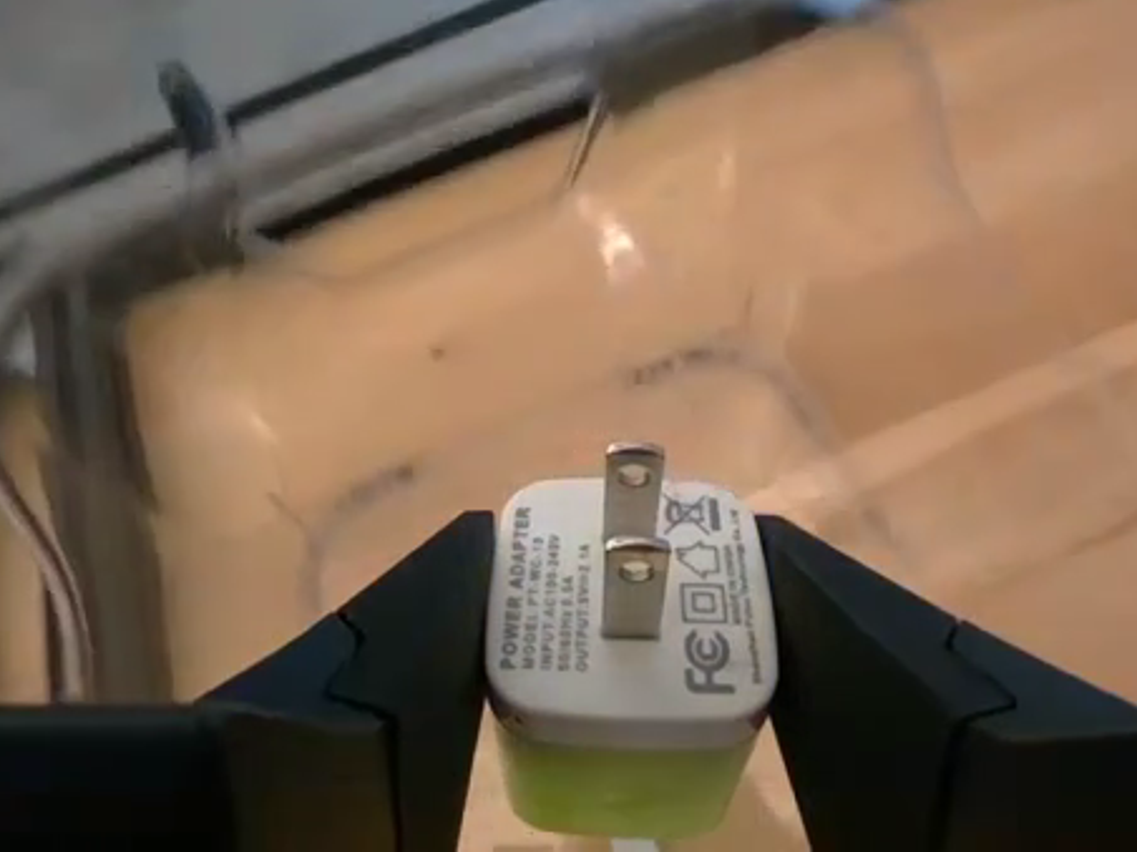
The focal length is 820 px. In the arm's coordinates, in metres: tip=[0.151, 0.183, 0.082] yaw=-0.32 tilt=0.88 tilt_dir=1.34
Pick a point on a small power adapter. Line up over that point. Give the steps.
Small power adapter: pixel (622, 632)
Where the gripper would land: (616, 550)
Error right in the image: about 0.001 m
Error up in the image: about -0.016 m
Image right, in the arm's axes = (cos(yaw), sin(yaw)) = (cos(-0.32), sin(-0.32)) = (0.949, -0.315)
Image up, in the arm's axes = (-sin(yaw), cos(yaw)) = (0.315, 0.949)
Move = error right * image right + error up * image up = 0.001 * (0.949, -0.315) + (-0.016) * (0.315, 0.949) = (-0.004, -0.015) m
Target = tip + move = (0.151, 0.183) + (-0.004, -0.015) = (0.147, 0.168) m
Length of the move = sqrt((-0.004)^2 + (-0.015)^2) = 0.016 m
Lined up already (within 0.02 m)? 0.016 < 0.02, so yes
